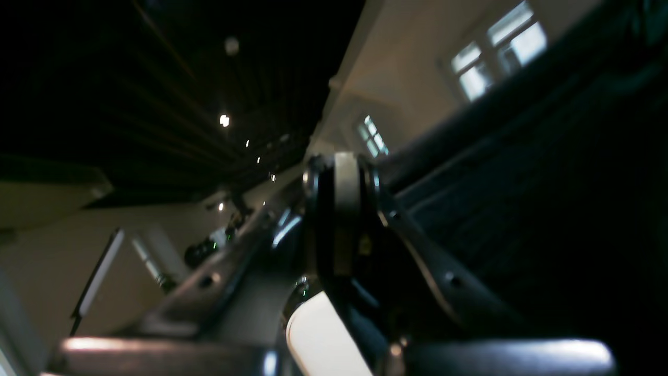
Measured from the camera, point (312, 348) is 57 cm away.
